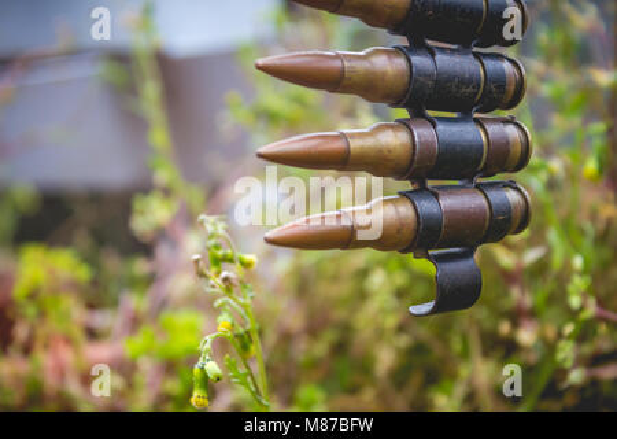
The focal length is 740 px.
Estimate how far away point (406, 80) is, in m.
0.17
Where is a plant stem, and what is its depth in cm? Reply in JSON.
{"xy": [258, 354], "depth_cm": 17.4}
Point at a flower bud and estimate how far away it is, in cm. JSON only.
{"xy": [200, 387], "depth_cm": 16.0}
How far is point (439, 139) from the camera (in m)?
0.17
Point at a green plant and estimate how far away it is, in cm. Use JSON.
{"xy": [229, 318], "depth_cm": 16.8}
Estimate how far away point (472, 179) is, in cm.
18.1
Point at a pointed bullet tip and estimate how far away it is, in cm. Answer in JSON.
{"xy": [309, 151], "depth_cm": 15.7}
